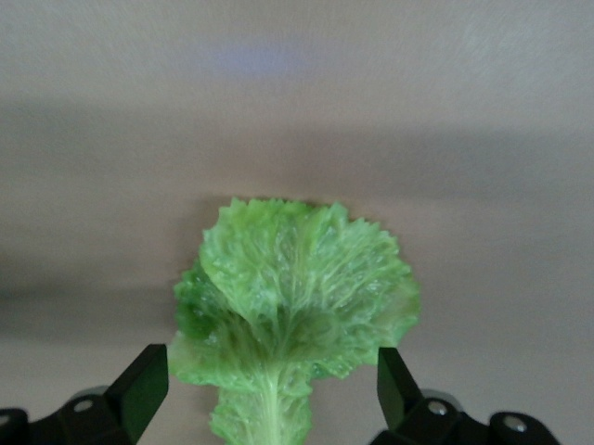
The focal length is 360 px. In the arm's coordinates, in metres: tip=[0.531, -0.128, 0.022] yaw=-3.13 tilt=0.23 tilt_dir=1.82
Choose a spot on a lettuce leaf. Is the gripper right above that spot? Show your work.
Lettuce leaf: at (297, 288)
Where the gripper would land: (275, 352)
Gap right in the picture ≈ 0.011 m
Gap up in the picture ≈ 0.030 m
Picture right, in the arm's axes = (cos(yaw), sin(yaw)) = (cos(-3.13), sin(-3.13)) = (-1.000, -0.012)
Picture up, in the arm's axes = (-sin(yaw), cos(yaw)) = (0.012, -1.000)
Move = gap right × picture right + gap up × picture up = 0.011 × (-1.000, -0.012) + 0.030 × (0.012, -1.000) = (-0.011, -0.030) m
New position = tip + move = (0.531, -0.128) + (-0.011, -0.030) = (0.520, -0.158) m
Length of the move = √((-0.011)² + (-0.030)²) = 0.032 m
Lined up (within 0.02 m)? 0.032 ≥ 0.02, so no
